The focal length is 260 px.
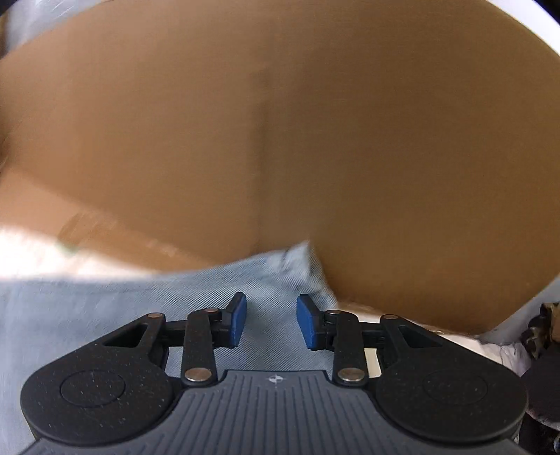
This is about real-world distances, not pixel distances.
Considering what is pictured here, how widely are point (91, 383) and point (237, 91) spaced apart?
0.154 m

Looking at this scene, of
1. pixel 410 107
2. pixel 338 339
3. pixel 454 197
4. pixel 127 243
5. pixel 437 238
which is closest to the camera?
pixel 338 339

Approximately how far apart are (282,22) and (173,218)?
0.588ft

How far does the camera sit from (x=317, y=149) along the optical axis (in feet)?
0.455

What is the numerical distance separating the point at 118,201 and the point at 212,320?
21.0cm

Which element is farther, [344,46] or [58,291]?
[58,291]

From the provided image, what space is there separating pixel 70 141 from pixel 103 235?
0.125m

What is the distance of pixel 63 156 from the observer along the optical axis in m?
0.231

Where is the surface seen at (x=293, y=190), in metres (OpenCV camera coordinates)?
(0.009, -0.031, 0.163)

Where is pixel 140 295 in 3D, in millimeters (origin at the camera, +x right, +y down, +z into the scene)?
(-89, 37, 149)

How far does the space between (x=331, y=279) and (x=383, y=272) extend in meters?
0.042

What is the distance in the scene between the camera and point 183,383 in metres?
0.053

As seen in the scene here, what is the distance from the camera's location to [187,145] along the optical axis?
17.2cm

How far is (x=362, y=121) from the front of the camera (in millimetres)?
118

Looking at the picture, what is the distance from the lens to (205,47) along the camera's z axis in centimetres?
12.3

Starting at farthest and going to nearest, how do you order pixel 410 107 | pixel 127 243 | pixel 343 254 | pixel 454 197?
pixel 127 243 > pixel 343 254 > pixel 454 197 > pixel 410 107

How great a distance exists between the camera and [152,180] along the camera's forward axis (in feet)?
0.669

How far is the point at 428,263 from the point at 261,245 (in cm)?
12.6

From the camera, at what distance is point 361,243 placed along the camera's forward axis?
16.9 centimetres

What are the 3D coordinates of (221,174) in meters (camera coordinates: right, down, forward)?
(-0.040, -0.045, 0.177)

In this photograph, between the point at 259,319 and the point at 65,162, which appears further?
the point at 65,162

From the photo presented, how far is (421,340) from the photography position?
72mm
